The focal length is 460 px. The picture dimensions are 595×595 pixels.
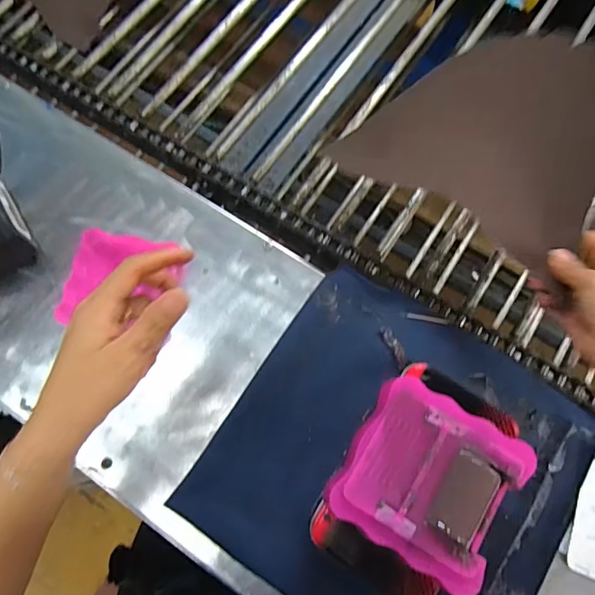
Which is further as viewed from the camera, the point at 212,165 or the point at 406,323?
the point at 212,165

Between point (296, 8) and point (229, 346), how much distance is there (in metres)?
0.485

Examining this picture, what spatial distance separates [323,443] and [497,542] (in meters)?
0.176

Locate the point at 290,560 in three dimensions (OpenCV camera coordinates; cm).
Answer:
(-0.7, 23.5, 39.8)

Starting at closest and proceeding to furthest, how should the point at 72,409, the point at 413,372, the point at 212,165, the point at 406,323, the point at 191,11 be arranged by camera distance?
the point at 72,409
the point at 413,372
the point at 406,323
the point at 212,165
the point at 191,11

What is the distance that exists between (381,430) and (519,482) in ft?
0.313

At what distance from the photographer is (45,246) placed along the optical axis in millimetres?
498

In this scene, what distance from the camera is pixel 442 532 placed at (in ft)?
0.957

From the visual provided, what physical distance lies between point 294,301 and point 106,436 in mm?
229

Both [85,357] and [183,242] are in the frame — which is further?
[183,242]

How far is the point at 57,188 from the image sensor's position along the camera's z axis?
1.722 ft

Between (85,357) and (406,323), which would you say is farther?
(406,323)

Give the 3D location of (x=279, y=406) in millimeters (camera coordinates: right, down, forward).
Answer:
(-18, 106, 440)

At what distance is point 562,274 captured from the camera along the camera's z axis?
15.68 inches

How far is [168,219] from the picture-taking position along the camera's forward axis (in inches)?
20.33

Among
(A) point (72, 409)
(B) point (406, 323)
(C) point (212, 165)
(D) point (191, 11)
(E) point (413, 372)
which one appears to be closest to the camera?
(A) point (72, 409)

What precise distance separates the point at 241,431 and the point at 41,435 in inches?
7.69

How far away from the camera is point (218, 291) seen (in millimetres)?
483

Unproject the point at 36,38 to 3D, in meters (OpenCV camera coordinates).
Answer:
(-0.352, -0.348, 0.629)

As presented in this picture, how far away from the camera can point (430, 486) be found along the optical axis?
301mm

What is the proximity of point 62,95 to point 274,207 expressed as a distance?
1.029 ft

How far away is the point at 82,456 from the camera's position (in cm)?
42.8

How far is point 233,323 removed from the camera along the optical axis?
18.70 inches
